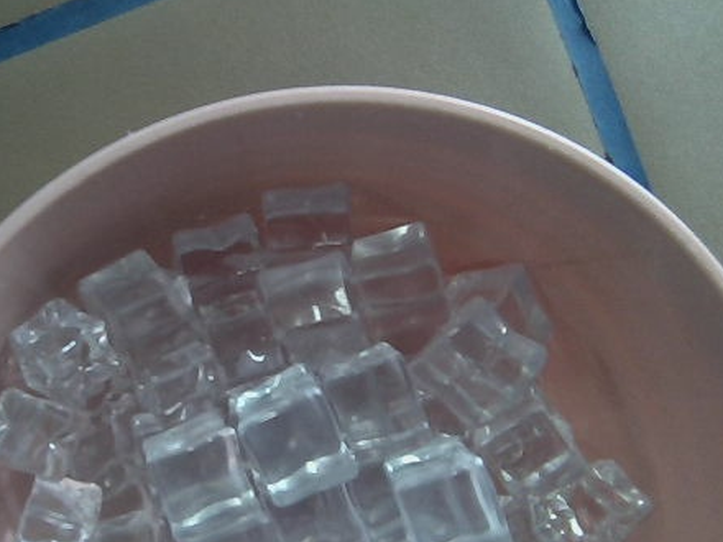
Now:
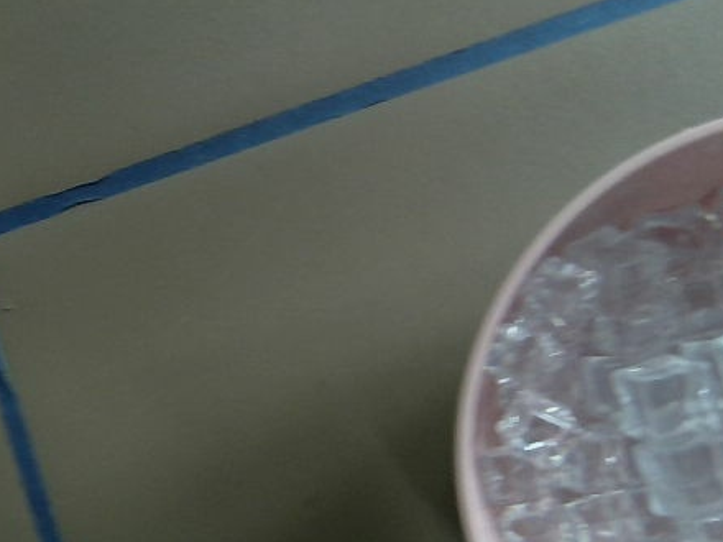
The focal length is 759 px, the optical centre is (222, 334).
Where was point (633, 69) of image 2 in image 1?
[208, 46]
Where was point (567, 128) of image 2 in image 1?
[136, 122]
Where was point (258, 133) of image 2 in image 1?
out of view
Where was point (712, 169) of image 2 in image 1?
[223, 178]
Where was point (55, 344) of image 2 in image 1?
out of view
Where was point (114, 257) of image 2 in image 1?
out of view
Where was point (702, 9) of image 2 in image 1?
out of view
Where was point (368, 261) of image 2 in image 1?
out of view
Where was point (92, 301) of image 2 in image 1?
out of view
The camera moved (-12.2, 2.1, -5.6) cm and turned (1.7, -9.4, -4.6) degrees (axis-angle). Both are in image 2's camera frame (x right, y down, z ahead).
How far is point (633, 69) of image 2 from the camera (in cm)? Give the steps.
In image 1: (208, 46)
Lens distortion: small
Corrected for the turn = (208, 46) rotated by (-1.7, 9.4, 4.6) degrees = (355, 73)
Disparity in x = 355 - 633 = -278 px
Pixels from centre = 355 - 222 = 133 px
Depth = (focal length * move right - pixels from centre * move ahead) / disparity = (759 * (-12.2) - 133 * (-5.6)) / (-278) = (-9259.8 - (-744.8)) / (-278) = -8515 / (-278) = 30.6 cm
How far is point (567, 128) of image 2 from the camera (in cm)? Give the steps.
In image 1: (136, 122)
Lens distortion: small
Corrected for the turn = (136, 122) rotated by (-1.7, 9.4, 4.6) degrees = (277, 146)
Disparity in x = 277 - 567 = -290 px
Pixels from centre = 277 - 222 = 55 px
Depth = (focal length * move right - pixels from centre * move ahead) / disparity = (759 * (-12.2) - 55 * (-5.6)) / (-290) = (-9259.8 - (-308)) / (-290) = -8951.8 / (-290) = 30.9 cm
